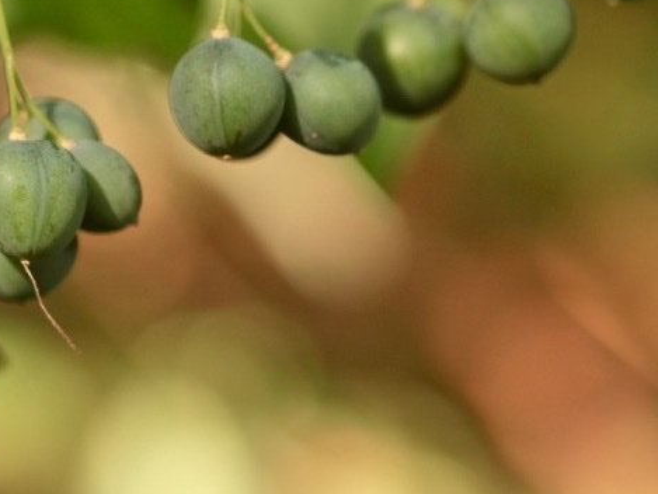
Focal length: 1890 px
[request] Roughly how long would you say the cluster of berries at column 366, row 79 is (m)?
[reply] 0.036 meters.
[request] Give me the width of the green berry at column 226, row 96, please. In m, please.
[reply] 0.010 meters.
